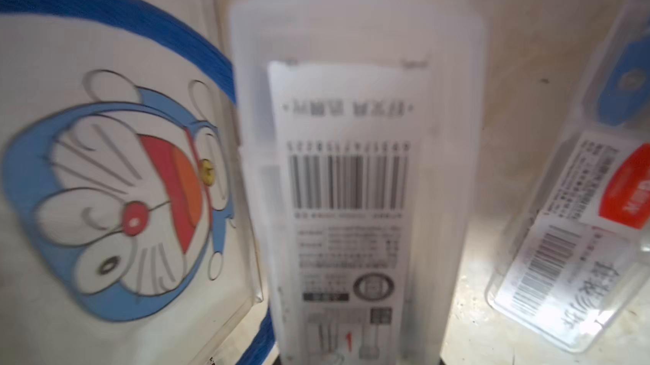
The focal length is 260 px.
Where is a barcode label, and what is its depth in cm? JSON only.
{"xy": [559, 241], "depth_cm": 10.2}
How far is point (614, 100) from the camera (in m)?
0.084
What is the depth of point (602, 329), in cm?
10.4
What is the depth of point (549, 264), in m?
0.107
